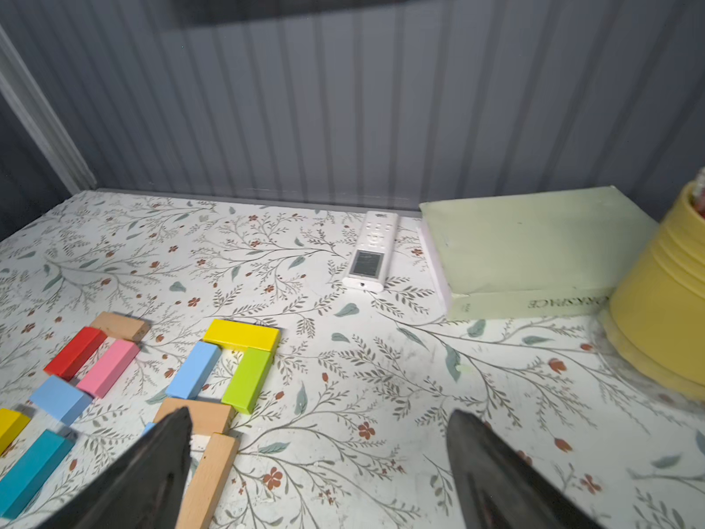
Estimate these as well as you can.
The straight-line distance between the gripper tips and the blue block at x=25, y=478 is 34.4 cm.
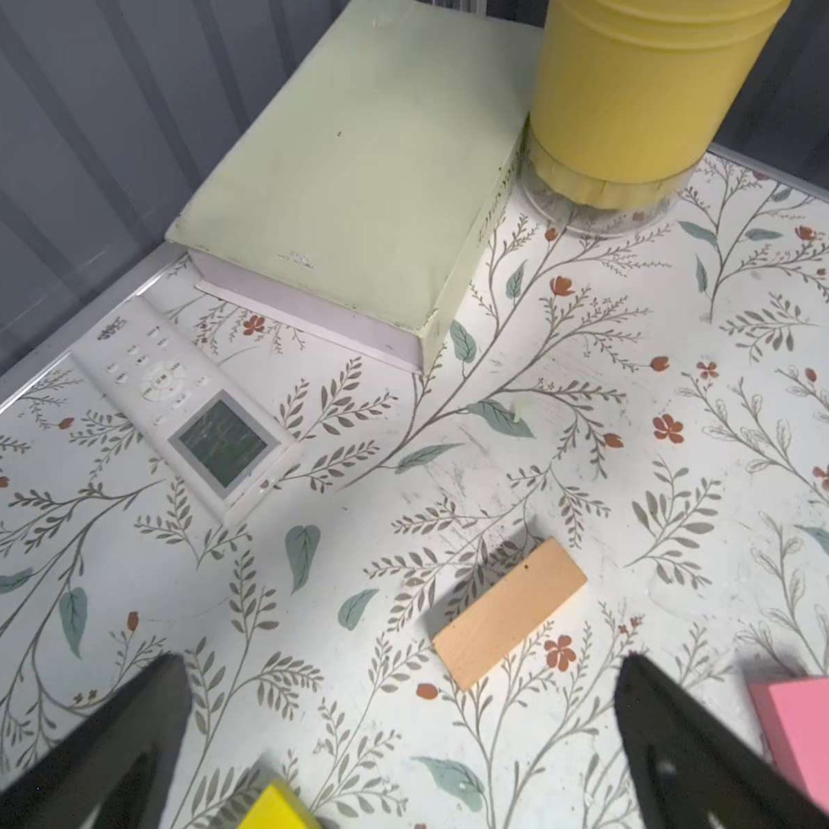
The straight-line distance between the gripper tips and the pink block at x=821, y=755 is 20.7 cm.
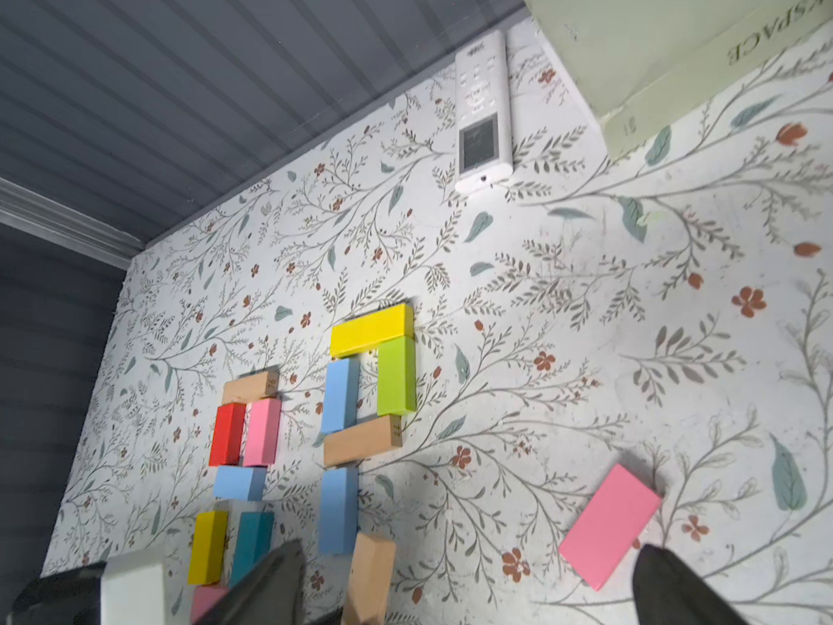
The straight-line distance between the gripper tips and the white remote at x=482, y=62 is 42.2 cm.
